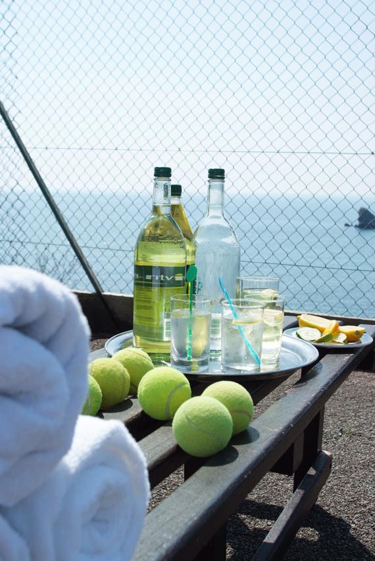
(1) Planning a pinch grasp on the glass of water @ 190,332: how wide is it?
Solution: 0.06 metres.
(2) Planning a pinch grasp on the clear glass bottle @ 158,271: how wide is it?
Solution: 0.08 metres.
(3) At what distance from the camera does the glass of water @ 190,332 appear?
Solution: 1.26 metres.
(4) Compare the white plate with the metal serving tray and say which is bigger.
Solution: The metal serving tray.
